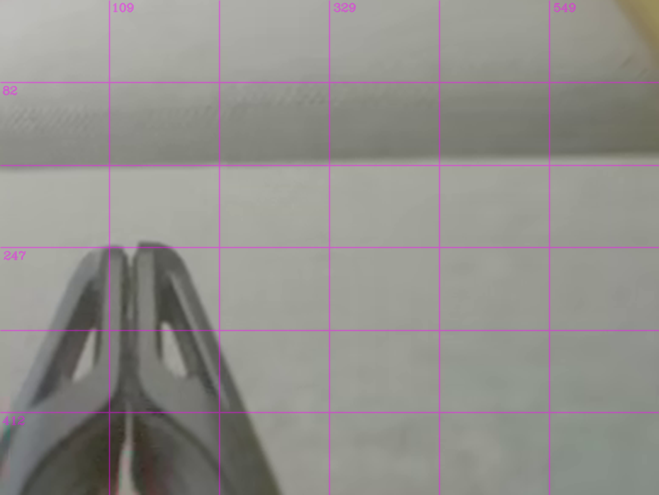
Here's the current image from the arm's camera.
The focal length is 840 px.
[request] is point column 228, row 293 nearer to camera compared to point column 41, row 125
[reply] yes
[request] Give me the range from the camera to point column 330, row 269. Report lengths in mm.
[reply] 303
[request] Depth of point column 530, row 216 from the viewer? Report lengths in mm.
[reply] 335
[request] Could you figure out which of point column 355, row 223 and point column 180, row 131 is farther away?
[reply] point column 180, row 131
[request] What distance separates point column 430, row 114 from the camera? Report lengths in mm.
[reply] 543
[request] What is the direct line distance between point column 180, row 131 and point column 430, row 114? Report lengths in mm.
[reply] 157
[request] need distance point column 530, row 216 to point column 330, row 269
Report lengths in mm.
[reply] 81
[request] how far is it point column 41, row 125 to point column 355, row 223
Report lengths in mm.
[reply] 312
